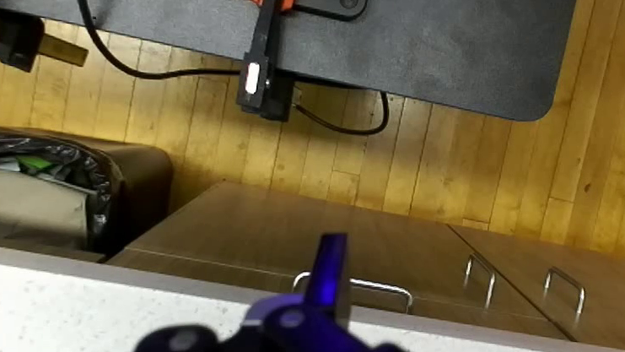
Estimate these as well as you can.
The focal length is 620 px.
Q: Is the point at [335, 192] at less than 2000 millimetres from the camera? Format: JSON
A: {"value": true}
Q: Is the separation between the point at [6, 191] and the camera under 1000 millimetres? Format: JSON
A: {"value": true}
Q: Report the point-to-point distance between the point at [398, 123] and the point at [196, 103]. Answer in millimetres. A rough figure will do. Format: JSON
A: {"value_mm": 426}
Q: How far is the point at [266, 24] from me, looking through this camera in millimetres? A rough figure will do. Format: JSON
A: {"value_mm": 453}
Q: Looking at this photo, what's the depth of the point at [398, 123] in millimetres? A rough figure will do. Format: JSON
A: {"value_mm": 1346}
Q: Okay, the point at [180, 40] versus the point at [196, 103]: which one's closer to the camera? Format: JSON
A: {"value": "point at [180, 40]"}
